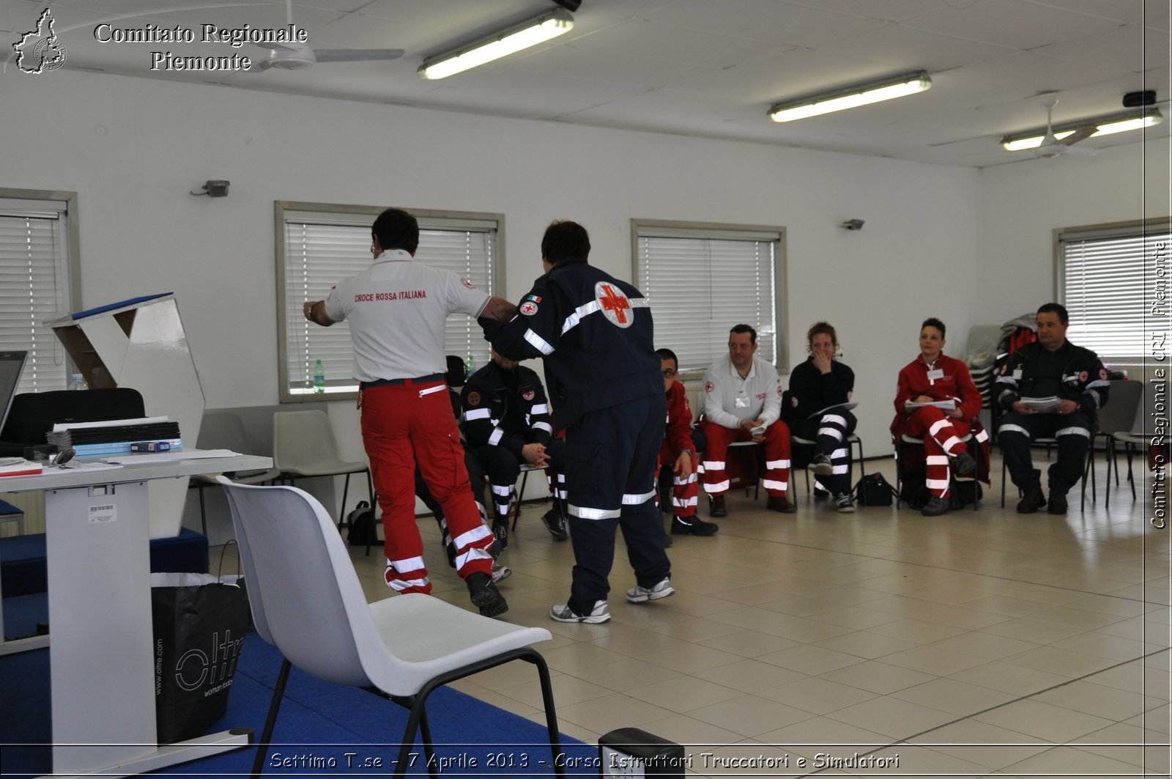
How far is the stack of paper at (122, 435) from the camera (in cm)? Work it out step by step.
Edges: (48, 442), (180, 433)
True span ≈ 37.3 cm
Span in the image = √((180 − 48)² + (442 − 433)²) = 132 px
Focal length ≈ 1020 px
Depth = focal length × true span / span in the image = 1020 × 37.3 / 132 = 288.2 cm
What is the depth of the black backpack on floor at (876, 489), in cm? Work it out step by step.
Edges: (855, 489), (893, 489)
True span ≈ 26.6 cm
Span in the image = 893 − 855 = 38 px
Depth = focal length × true span / span in the image = 1020 × 26.6 / 38 = 714.0 cm
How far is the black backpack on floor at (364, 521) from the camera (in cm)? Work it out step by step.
Edges: (362, 500), (362, 546)
True span ≈ 27.6 cm
Span in the image = 546 − 500 = 46 px
Depth = focal length × true span / span in the image = 1020 × 27.6 / 46 = 612.0 cm
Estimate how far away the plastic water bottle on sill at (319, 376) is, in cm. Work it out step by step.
Edges: (319, 359), (319, 394)
True span ≈ 24.1 cm
Span in the image = 394 − 359 = 35 px
Depth = focal length × true span / span in the image = 1020 × 24.1 / 35 = 702.3 cm
